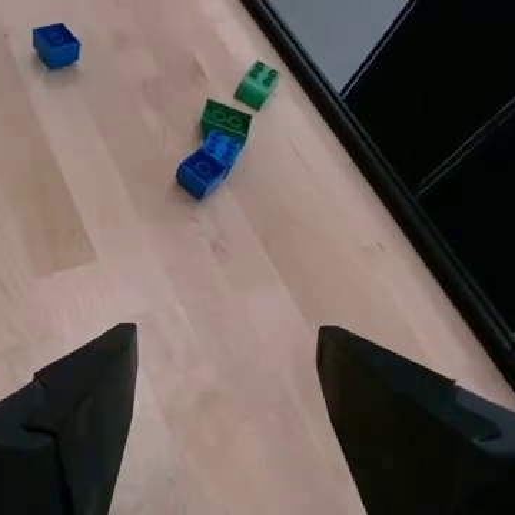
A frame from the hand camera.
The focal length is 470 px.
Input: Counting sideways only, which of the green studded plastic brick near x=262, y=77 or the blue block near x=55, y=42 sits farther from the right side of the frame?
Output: the blue block
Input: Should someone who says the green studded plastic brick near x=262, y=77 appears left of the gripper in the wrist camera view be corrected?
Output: yes
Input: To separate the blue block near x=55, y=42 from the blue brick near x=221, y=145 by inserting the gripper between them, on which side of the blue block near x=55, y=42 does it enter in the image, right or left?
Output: right
